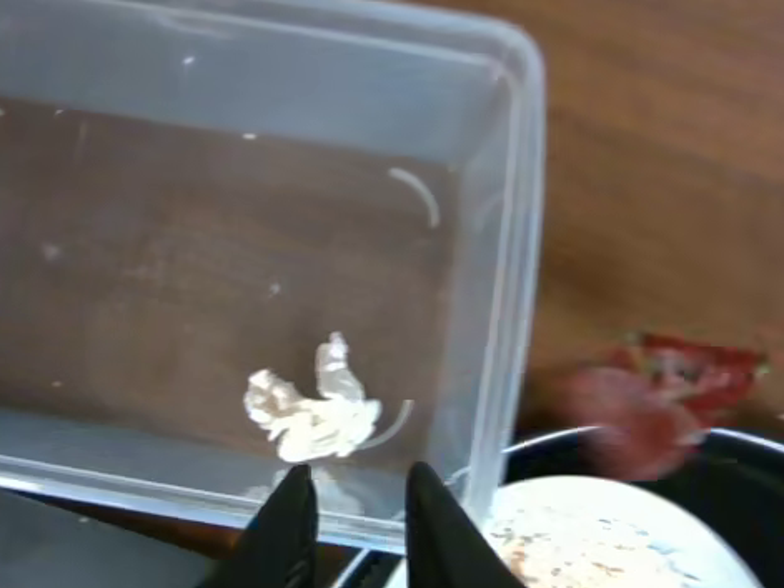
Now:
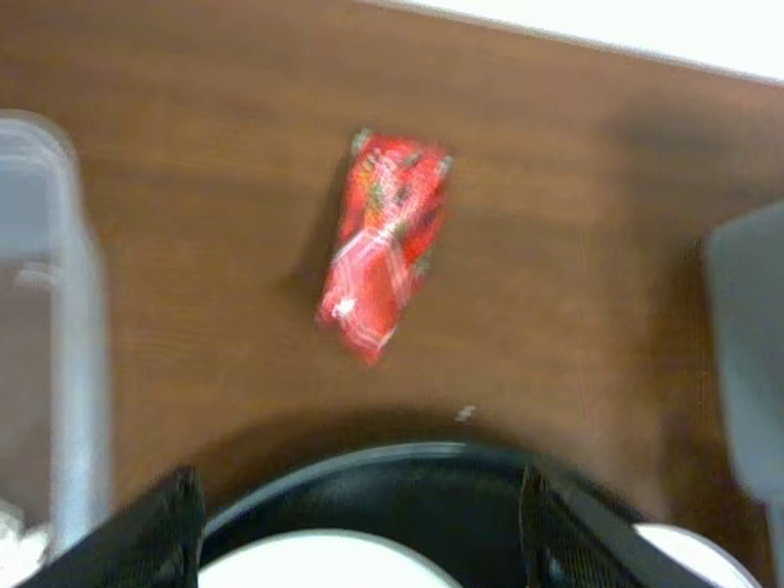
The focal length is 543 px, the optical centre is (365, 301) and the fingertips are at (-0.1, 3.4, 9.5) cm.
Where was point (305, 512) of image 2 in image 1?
[592, 461]
